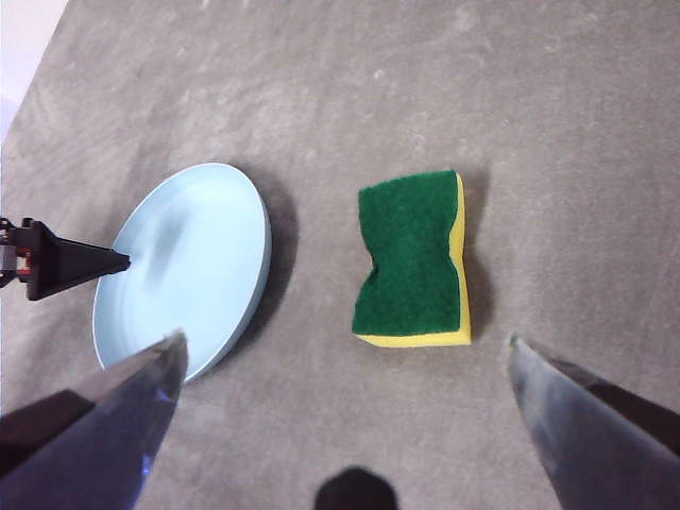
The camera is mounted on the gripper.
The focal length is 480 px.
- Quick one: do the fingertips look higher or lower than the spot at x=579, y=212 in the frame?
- Lower
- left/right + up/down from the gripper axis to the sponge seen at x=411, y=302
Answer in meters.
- Right: 0.035 meters, down: 0.048 meters
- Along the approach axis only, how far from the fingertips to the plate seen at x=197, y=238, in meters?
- ~0.283 meters
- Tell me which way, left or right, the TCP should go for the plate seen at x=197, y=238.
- Left
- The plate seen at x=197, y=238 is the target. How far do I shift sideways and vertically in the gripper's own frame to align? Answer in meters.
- Left: 0.132 meters, down: 0.068 meters
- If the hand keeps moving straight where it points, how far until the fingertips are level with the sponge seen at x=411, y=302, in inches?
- ~4.8 inches
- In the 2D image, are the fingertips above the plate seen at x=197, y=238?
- No
